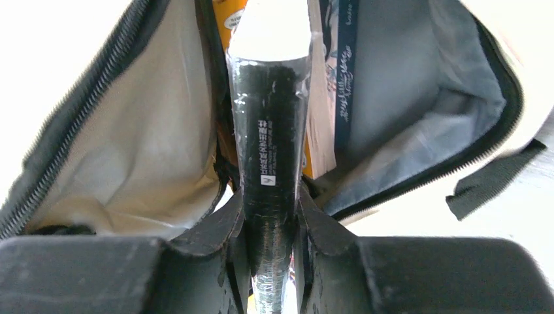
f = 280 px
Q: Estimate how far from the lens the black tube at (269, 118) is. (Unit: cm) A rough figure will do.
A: ~7 cm
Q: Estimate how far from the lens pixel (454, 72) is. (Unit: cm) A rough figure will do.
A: ~16 cm
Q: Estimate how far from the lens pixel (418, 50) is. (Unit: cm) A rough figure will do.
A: ~19 cm
